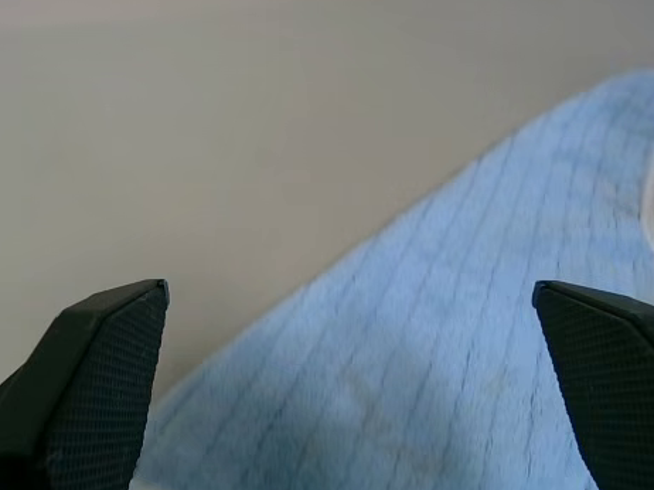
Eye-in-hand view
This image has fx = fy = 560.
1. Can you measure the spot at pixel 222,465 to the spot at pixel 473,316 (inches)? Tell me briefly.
4.2 in or so.
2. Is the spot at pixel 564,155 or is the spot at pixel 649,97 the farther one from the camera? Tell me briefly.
I'd go with the spot at pixel 649,97.
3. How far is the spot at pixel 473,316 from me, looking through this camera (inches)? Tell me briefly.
Close to 8.0 in.
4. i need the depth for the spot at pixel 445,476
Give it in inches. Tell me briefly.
Approximately 6.1 in.
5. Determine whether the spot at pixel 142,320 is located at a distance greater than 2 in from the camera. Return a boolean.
True
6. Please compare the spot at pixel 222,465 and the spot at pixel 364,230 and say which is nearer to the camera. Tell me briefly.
I'd say the spot at pixel 222,465.
